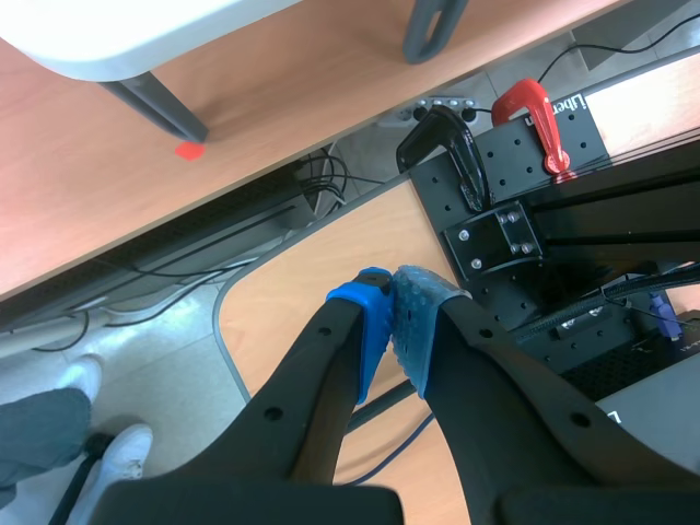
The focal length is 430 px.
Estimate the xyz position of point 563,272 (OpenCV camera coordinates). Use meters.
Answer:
(0.207, 0.002, 0.421)

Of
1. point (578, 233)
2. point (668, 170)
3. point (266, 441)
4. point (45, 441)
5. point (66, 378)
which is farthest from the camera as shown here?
point (66, 378)

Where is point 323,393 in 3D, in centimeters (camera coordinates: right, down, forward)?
(-0.5, 2.2, 7.6)

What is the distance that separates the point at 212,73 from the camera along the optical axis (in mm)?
420

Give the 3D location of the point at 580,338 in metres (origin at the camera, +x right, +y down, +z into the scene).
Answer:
(0.231, 0.069, 0.436)

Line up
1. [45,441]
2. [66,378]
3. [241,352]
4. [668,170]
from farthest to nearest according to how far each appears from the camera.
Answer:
[66,378]
[45,441]
[241,352]
[668,170]

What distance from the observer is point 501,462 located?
80 mm

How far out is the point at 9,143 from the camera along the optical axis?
0.414 meters

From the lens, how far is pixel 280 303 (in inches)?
16.72

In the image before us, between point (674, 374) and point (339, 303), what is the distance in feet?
1.331

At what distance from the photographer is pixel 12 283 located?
0.422m

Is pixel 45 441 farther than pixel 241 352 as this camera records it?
Yes

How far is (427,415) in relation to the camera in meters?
0.449

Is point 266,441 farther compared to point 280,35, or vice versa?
point 280,35

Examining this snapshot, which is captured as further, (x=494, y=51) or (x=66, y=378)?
(x=66, y=378)

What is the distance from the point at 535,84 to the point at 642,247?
0.731 ft

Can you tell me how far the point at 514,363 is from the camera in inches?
3.18

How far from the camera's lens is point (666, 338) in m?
0.413

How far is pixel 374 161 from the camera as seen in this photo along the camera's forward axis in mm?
1104

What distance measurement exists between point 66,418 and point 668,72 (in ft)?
4.165

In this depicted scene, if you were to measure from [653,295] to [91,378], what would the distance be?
3.988ft

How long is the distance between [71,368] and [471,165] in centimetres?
114.0

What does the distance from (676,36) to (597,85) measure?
2.981 ft
